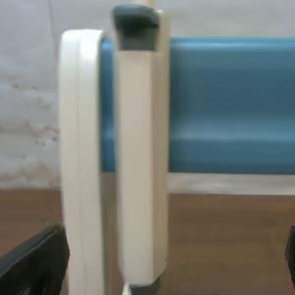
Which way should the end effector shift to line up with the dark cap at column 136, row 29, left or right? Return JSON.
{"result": "left"}
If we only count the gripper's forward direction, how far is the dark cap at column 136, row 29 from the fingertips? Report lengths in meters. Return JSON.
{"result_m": 0.055}
